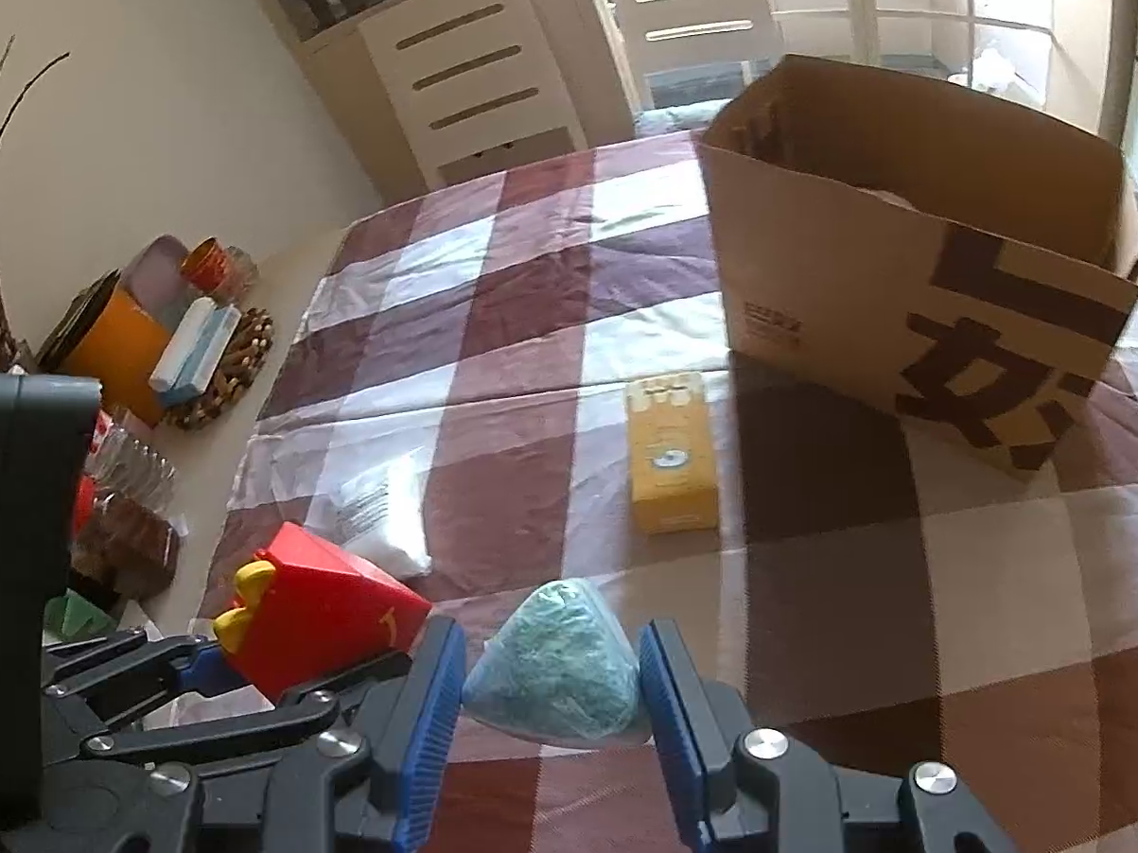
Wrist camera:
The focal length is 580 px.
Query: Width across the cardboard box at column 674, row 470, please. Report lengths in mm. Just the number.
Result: 45
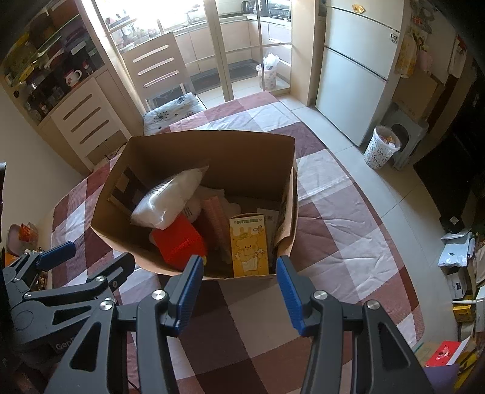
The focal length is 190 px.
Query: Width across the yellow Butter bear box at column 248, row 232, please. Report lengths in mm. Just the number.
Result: 44
